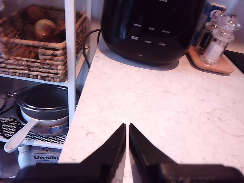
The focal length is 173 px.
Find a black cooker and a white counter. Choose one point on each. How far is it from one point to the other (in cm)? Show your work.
Black cooker: at (152, 26), depth ≈ 36.4 cm
White counter: at (160, 103), depth ≈ 34.0 cm
Difference in the image plane ≈ 15.9 cm
Depth difference = 36.4 - 34.0 = 2.4 cm
Distance = sqrt(difference in the image plane^2 + depth difference^2) = sqrt(15.9^2 + 2.4^2) = 16.1 cm
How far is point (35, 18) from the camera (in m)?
0.55
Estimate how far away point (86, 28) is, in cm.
63.5
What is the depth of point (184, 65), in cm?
50.0
